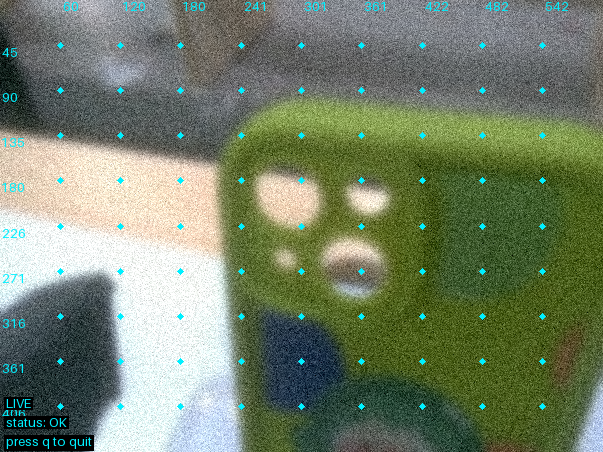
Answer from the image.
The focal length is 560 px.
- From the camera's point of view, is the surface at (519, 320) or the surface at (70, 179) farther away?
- The surface at (70, 179)
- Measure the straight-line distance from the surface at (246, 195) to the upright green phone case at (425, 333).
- 1.7 inches
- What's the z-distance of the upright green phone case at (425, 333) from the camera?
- 4.3 inches
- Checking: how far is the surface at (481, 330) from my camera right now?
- 4.1 inches
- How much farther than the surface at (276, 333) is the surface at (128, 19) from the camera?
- 82.9 inches
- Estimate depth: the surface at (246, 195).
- 4.2 inches
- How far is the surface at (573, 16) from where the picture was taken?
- 81.3 inches
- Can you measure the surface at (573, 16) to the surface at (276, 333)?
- 92.2 inches
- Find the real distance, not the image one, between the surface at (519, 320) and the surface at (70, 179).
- 14.0 inches
